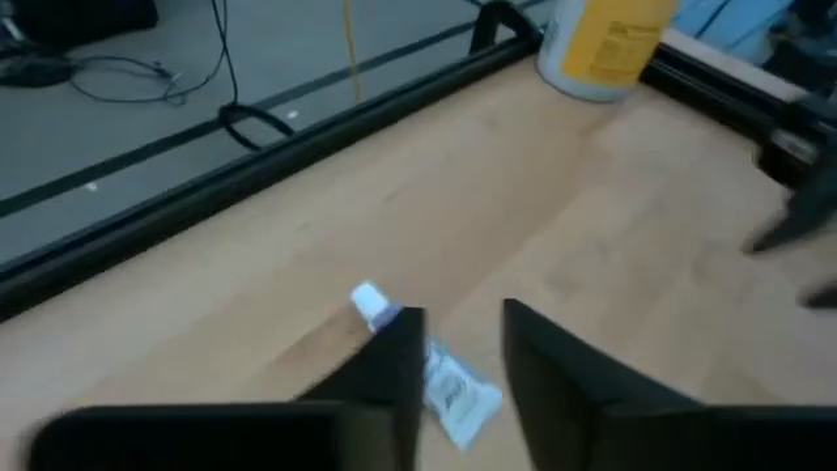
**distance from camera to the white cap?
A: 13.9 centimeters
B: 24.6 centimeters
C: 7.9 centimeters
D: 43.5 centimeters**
B

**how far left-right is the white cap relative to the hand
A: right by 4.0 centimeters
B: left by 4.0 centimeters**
B

